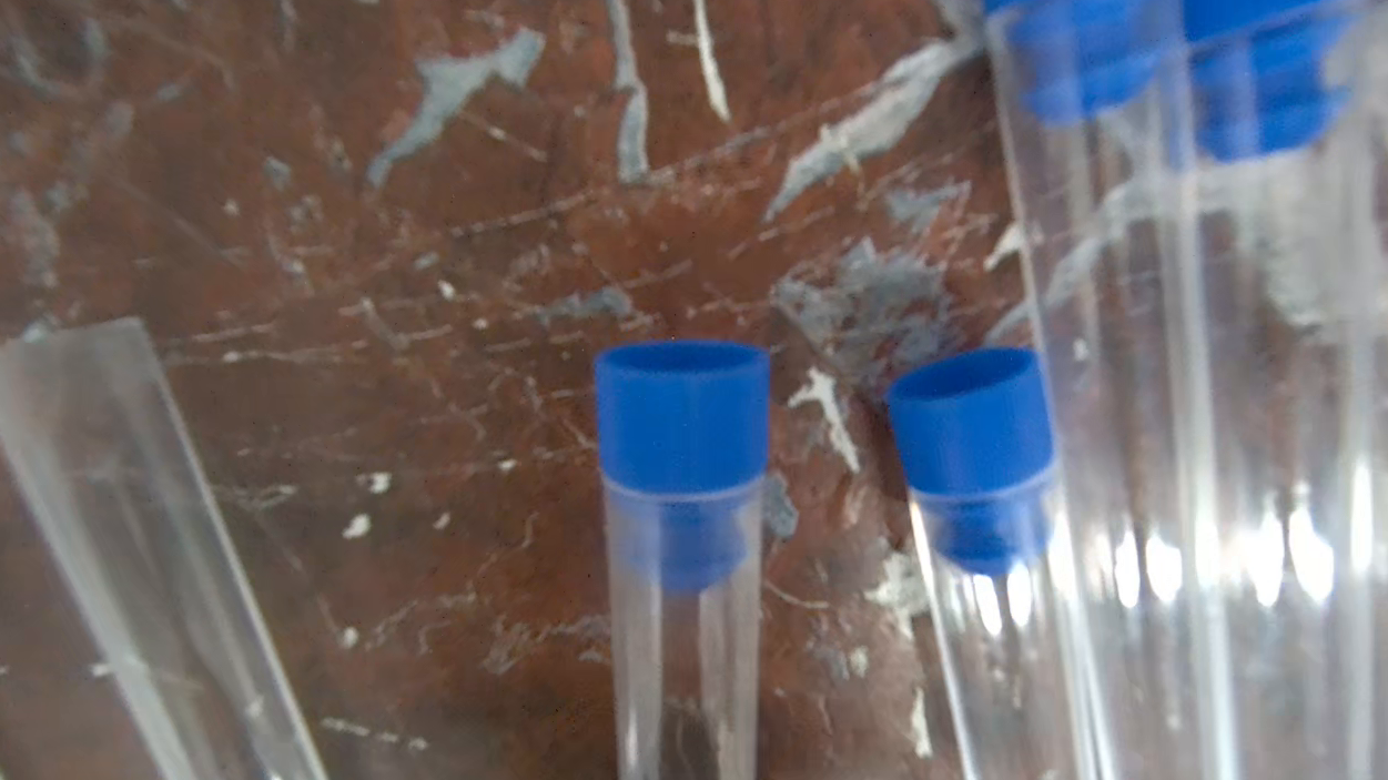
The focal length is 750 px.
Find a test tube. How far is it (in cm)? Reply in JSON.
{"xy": [969, 408], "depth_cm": 7.2}
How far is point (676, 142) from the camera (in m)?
0.08
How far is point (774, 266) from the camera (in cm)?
8.0
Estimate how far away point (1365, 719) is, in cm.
9.5
